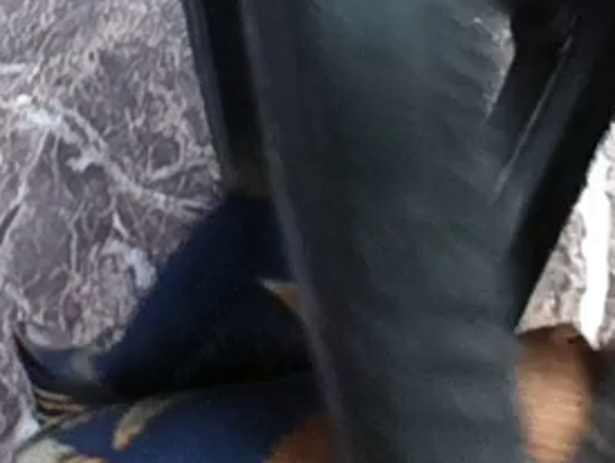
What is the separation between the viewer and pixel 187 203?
15.4 cm

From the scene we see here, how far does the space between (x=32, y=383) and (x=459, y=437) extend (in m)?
0.106

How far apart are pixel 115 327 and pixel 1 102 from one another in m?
0.071

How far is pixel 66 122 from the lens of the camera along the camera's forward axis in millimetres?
169

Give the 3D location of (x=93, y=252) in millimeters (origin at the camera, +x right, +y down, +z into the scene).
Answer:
(-42, 5, 148)

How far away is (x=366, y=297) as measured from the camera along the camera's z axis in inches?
1.64

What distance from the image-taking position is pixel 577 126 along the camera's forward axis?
86 millimetres

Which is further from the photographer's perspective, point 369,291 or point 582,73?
point 582,73

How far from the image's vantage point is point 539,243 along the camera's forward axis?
0.087m

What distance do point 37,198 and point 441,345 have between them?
5.19 inches

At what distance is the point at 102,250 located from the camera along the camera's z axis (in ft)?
0.488

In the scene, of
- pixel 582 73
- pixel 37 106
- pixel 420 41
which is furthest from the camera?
pixel 37 106

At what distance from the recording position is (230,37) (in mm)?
76

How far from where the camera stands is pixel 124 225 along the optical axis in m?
0.152

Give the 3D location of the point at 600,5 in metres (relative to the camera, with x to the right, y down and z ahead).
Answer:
(0.035, -0.027, 0.084)

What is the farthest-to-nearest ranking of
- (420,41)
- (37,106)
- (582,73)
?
(37,106) → (582,73) → (420,41)

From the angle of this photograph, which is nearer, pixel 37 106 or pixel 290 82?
pixel 290 82

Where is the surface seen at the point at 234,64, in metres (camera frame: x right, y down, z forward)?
(-0.008, -0.017, 0.077)

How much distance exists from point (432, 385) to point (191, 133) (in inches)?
5.10

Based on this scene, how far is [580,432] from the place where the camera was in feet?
0.163

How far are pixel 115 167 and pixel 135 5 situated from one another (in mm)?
56

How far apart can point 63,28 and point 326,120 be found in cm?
17.1
